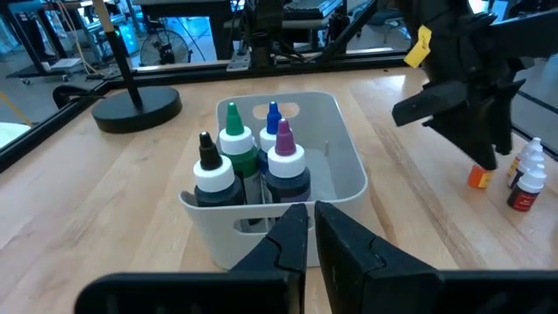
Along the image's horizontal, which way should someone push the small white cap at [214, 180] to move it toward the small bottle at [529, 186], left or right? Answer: right
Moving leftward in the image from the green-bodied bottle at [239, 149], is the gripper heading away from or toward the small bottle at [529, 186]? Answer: away from
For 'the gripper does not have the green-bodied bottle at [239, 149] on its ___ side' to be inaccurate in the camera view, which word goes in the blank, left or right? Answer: left
